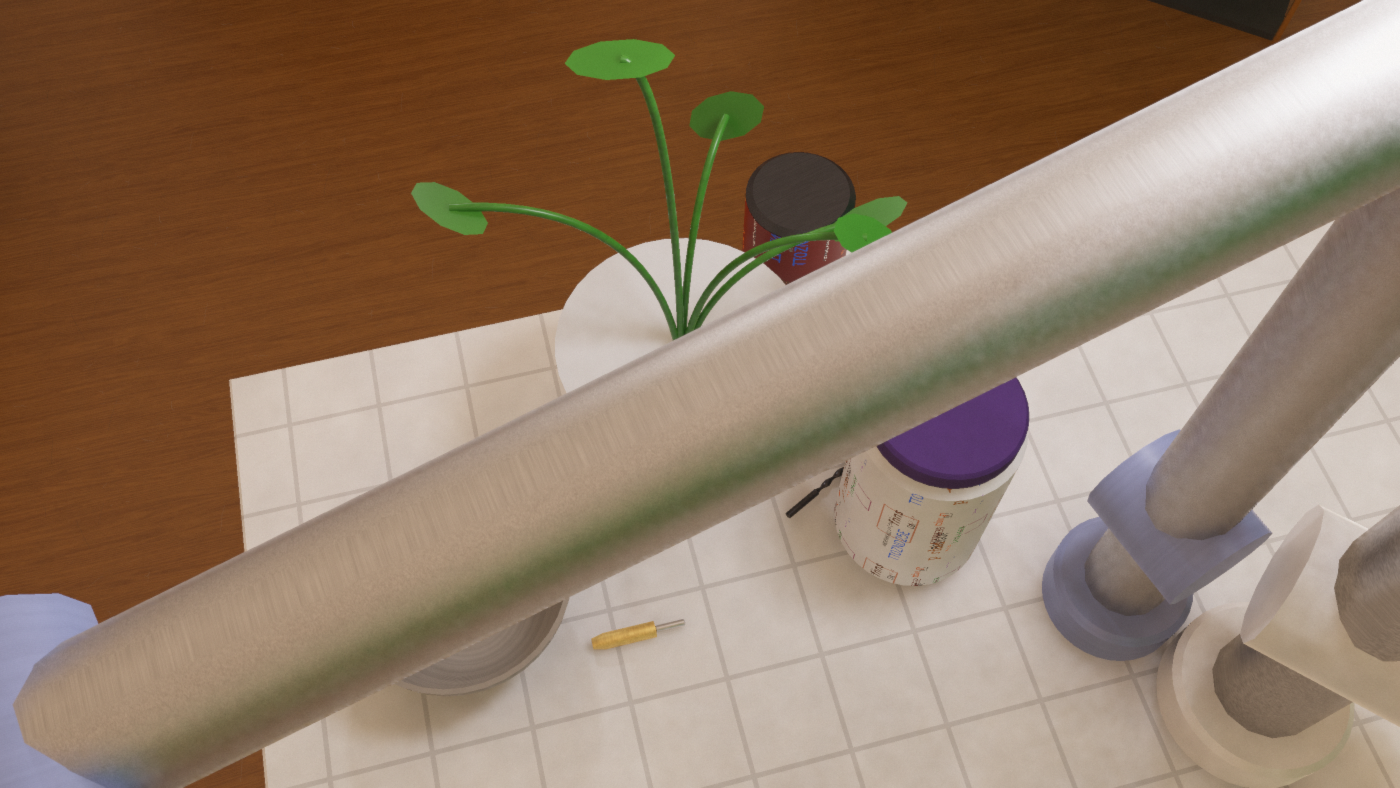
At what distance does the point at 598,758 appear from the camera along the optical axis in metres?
0.71

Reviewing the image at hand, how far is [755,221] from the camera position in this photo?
0.74 meters

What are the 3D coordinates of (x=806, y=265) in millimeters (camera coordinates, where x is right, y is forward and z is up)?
(64, 757, 78)

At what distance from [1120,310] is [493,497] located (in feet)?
0.53

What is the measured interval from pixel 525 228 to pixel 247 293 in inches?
16.85

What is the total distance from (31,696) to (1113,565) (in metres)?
0.54

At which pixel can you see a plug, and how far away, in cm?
(632,634), 73.1 cm

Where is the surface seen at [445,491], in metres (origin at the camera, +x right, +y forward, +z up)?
(-0.062, 0.303, -0.024)

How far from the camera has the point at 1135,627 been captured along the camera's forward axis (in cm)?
70.8

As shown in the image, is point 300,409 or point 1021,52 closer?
point 300,409

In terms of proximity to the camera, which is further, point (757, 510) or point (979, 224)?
point (757, 510)

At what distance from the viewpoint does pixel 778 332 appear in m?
0.30

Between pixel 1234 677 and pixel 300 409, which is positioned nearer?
pixel 1234 677

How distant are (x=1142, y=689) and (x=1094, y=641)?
1.77 inches

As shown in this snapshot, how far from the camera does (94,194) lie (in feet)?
6.47

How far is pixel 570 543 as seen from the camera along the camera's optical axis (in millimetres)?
301

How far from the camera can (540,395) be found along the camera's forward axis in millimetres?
817

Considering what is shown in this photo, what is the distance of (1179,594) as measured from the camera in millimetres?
622
